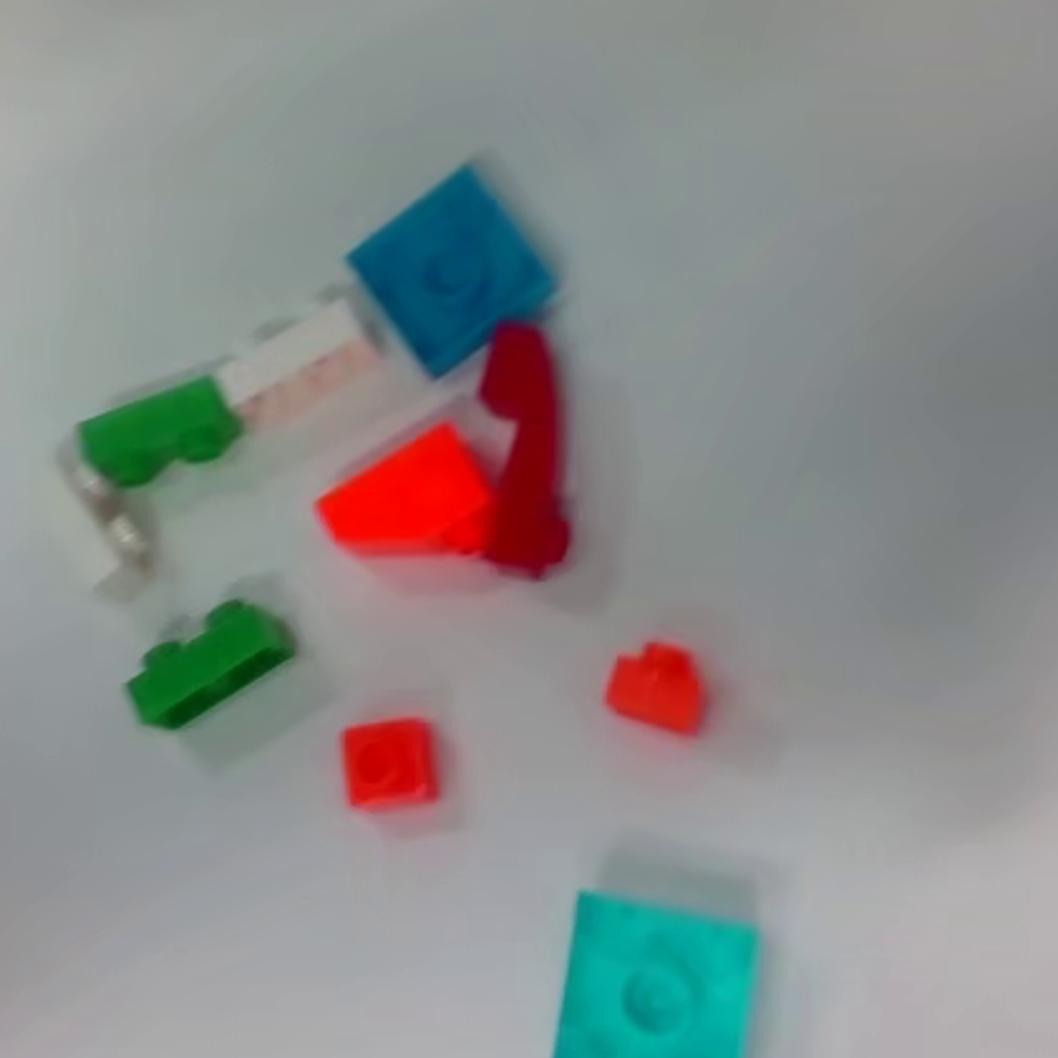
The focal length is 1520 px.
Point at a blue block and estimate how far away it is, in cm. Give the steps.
Position in the image: (449, 268)
Endpoints: (394, 318), (514, 227)
Apparent size = sqrt((514 - 394)^2 + (318 - 227)^2) = 151 px
Actual size: about 3.0 cm
Depth = focal length * actual size / apparent size = 1520 * 3.0 / 151 = 30.2 cm
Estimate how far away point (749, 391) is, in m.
0.295
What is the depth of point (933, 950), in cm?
26.3
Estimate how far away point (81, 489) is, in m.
0.323
